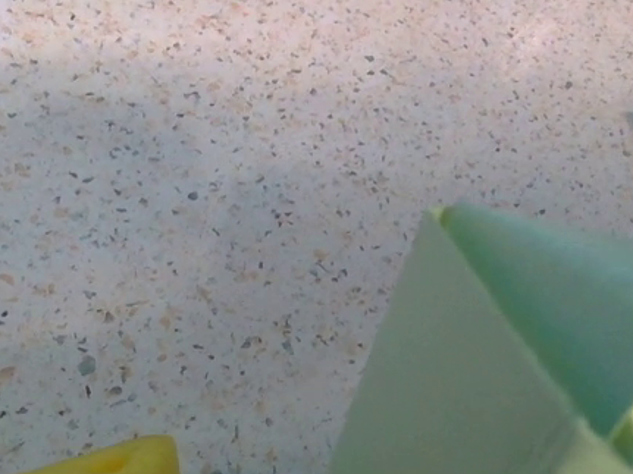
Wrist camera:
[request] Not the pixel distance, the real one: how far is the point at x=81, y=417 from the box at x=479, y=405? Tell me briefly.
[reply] About 4.4 inches, straight-line.
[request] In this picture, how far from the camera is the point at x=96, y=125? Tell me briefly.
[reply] I'd say 7.3 inches.
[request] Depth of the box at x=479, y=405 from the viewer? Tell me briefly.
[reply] Estimated at 2.3 inches.
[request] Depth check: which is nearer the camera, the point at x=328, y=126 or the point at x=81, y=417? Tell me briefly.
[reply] The point at x=81, y=417, by the look of it.
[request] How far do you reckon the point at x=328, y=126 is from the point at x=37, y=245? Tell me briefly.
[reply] Roughly 4.4 inches.
